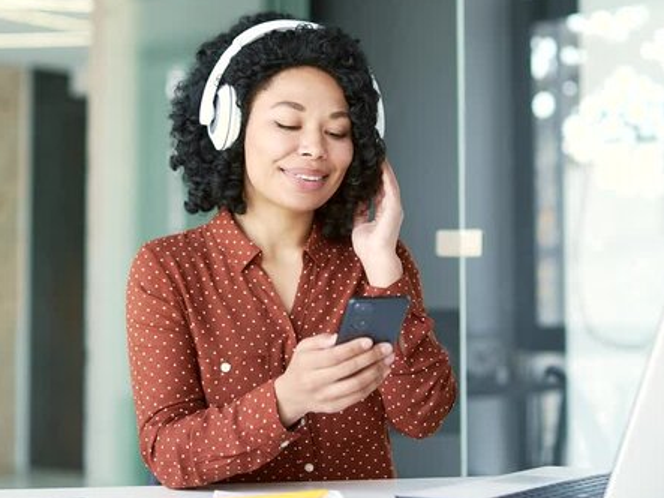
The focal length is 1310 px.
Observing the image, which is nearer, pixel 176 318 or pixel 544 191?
pixel 176 318

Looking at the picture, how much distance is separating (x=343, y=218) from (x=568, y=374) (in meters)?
2.00

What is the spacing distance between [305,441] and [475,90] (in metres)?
2.45

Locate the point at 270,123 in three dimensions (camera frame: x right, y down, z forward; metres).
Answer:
(-0.10, -0.20, 2.12)

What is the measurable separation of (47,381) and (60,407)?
3.9 inches

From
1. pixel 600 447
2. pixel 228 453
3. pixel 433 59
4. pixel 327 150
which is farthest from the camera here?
pixel 433 59

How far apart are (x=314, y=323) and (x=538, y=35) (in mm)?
2270

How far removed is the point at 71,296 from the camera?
4.49 metres

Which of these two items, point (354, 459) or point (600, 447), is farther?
point (600, 447)

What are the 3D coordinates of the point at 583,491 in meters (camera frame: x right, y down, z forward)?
(0.32, 0.30, 1.64)

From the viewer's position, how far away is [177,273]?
2087 millimetres

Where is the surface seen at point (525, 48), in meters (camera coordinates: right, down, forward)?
(0.62, -0.64, 4.21)

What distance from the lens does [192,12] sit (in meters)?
4.81

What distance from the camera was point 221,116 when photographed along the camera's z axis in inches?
85.7

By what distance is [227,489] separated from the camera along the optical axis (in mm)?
1853

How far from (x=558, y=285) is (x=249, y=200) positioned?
6.71 ft

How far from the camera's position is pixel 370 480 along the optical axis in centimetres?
195

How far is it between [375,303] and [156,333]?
53 cm

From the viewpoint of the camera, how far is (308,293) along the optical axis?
2188 mm

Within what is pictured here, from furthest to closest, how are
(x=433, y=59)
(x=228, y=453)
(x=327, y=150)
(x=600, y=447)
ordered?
1. (x=433, y=59)
2. (x=600, y=447)
3. (x=327, y=150)
4. (x=228, y=453)

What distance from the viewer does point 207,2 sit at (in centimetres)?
485

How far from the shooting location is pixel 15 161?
14.5ft

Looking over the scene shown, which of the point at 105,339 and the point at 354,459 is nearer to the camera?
the point at 354,459
